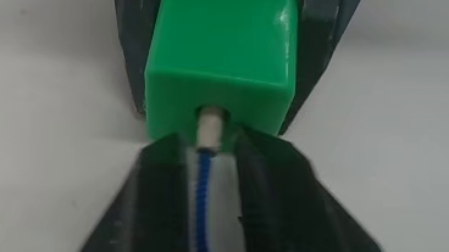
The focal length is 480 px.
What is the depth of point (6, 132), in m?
0.12
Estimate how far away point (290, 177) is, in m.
0.08
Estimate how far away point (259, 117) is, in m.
0.10
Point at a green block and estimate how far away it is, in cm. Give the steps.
Location: (226, 28)
Edge pixels: (150, 51), (295, 61)
Size in the image = sqrt((295 - 150)^2 + (61 - 51)^2) = 145 px
Physical size: about 2.8 cm
Depth = focal length * physical size / size in the image = 480 * 2.8 / 145 = 9.3 cm
